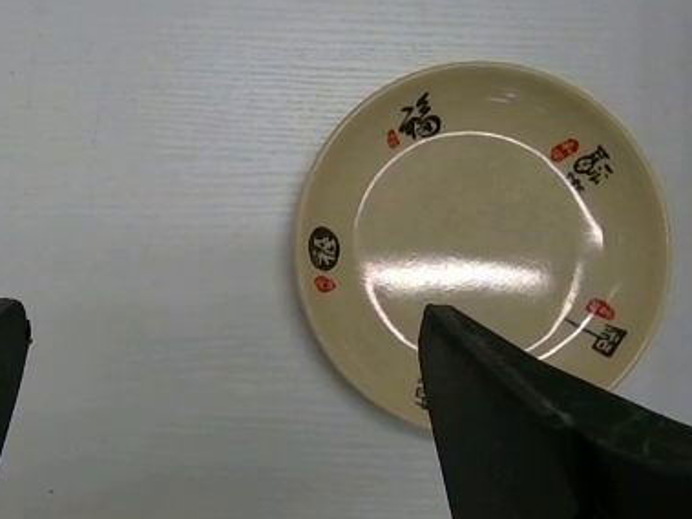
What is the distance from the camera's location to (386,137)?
0.303 m

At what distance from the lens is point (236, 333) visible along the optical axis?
0.983ft

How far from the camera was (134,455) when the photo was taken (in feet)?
0.960

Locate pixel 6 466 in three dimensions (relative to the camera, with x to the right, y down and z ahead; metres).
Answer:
(-0.142, 0.087, 0.286)

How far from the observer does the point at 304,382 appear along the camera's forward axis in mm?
302

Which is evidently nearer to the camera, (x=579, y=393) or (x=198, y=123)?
(x=579, y=393)

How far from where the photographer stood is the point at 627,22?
0.326 meters

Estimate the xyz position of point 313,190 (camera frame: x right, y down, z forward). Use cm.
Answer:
(-1.4, -2.8, 29.3)

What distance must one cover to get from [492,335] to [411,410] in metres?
0.178

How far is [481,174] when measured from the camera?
1.018ft

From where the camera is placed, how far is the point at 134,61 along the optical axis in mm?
298

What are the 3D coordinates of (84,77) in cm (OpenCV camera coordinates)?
(-11.2, -7.9, 29.5)

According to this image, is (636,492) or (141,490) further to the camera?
(141,490)

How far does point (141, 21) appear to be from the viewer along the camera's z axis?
0.299m

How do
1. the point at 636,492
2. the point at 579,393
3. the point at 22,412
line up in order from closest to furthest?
the point at 636,492, the point at 579,393, the point at 22,412

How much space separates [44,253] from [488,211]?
18.8 centimetres

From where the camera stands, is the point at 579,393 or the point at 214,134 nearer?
the point at 579,393

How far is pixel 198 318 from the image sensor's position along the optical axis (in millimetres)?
298

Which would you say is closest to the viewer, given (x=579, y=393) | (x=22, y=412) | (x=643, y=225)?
(x=579, y=393)

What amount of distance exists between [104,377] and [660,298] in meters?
0.229

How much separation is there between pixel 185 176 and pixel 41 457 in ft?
0.437

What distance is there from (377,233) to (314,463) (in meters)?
0.099

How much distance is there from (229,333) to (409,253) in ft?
0.271
